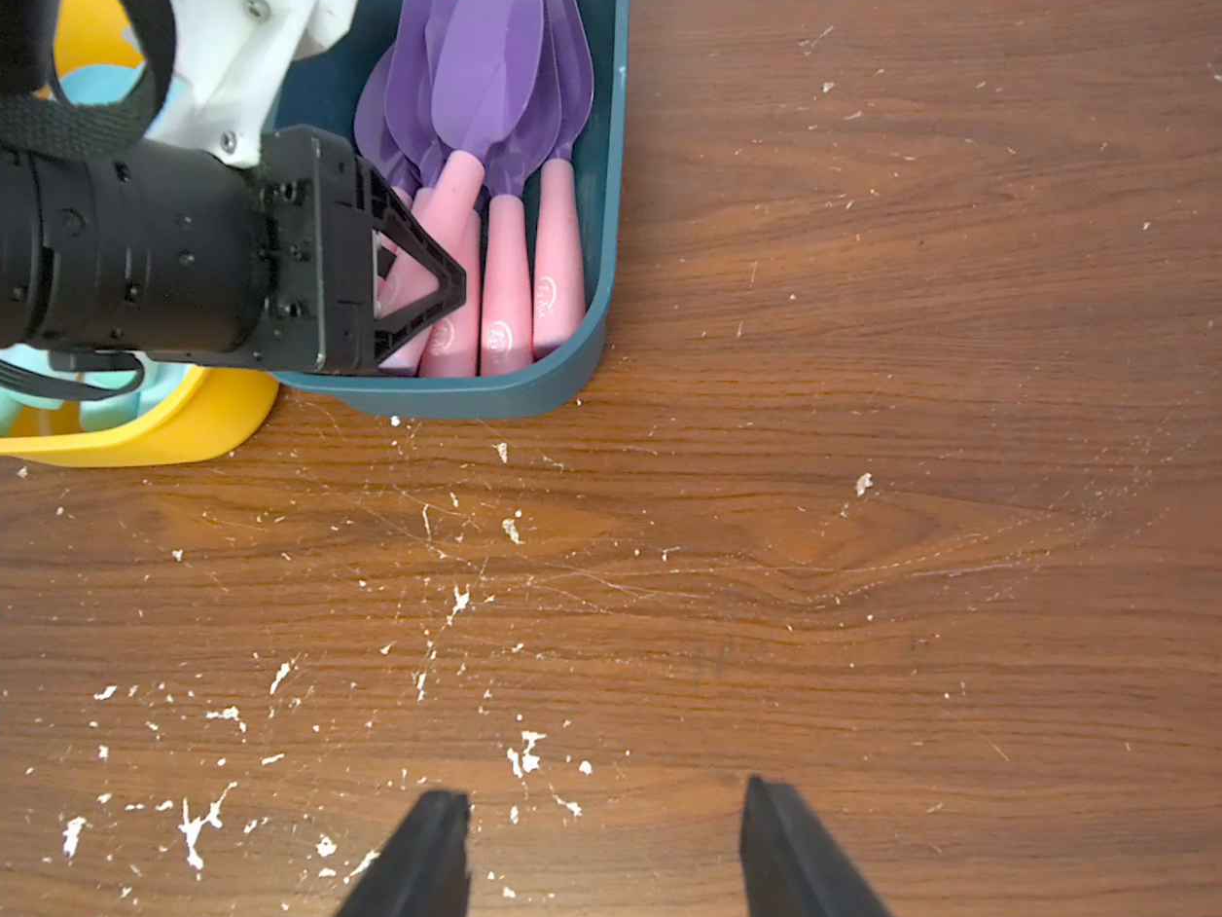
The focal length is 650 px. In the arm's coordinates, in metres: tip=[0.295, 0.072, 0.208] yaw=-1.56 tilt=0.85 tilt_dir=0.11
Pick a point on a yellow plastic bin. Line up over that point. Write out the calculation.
Yellow plastic bin: pixel (205, 420)
Where the gripper would land: (636, 770)
Gap right in the image ≈ -0.188 m
Gap up in the image ≈ 0.132 m
Image right, in the arm's axes = (cos(yaw), sin(yaw)) = (cos(-1.56), sin(-1.56)) = (0.011, -1.000)
Image up, in the arm's axes = (-sin(yaw), cos(yaw)) = (1.000, 0.011)
Move = gap right * image right + gap up * image up = -0.188 * (0.011, -1.000) + 0.132 * (1.000, 0.011) = (0.130, 0.189) m
Goal = tip + move = (0.295, 0.072) + (0.130, 0.189) = (0.425, 0.261) m
Distance to move = sqrt(0.130^2 + 0.189^2) = 0.229 m
Lined up already (within 0.02 m)? 0.229 >= 0.02, so no
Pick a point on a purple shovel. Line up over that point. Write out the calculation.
Purple shovel: pixel (556, 245)
Where the gripper would land: (636, 770)
Gap right in the image ≈ -0.035 m
Gap up in the image ≈ 0.222 m
Image right, in the arm's axes = (cos(yaw), sin(yaw)) = (cos(-1.56), sin(-1.56)) = (0.011, -1.000)
Image up, in the arm's axes = (-sin(yaw), cos(yaw)) = (1.000, 0.011)
Move = gap right * image right + gap up * image up = -0.035 * (0.011, -1.000) + 0.222 * (1.000, 0.011) = (0.222, 0.037) m
Goal = tip + move = (0.295, 0.072) + (0.222, 0.037) = (0.517, 0.109) m
Distance to move = sqrt(0.222^2 + 0.037^2) = 0.225 m
Lined up already (within 0.02 m)? 0.225 >= 0.02, so no
